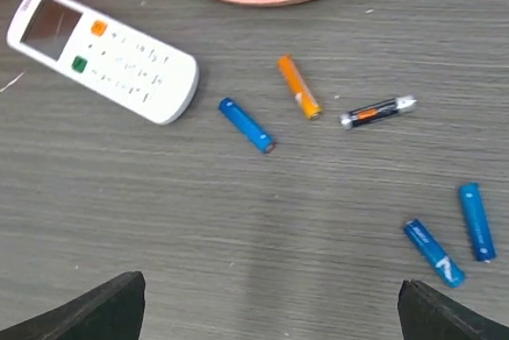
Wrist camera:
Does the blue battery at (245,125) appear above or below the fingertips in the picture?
above

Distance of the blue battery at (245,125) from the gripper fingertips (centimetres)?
15.2

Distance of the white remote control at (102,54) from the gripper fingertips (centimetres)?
21.7

